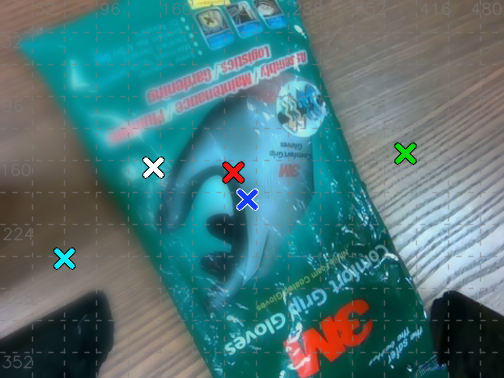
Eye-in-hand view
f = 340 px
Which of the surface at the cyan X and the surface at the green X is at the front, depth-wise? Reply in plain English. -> That's the surface at the cyan X.
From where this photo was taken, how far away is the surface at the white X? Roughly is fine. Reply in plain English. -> Maybe 17 centimetres.
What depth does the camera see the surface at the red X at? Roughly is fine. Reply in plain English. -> About 17 centimetres.
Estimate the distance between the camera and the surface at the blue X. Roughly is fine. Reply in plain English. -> Looks like 18 centimetres.
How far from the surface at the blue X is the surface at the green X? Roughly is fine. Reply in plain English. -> Somewhere around 12 centimetres.
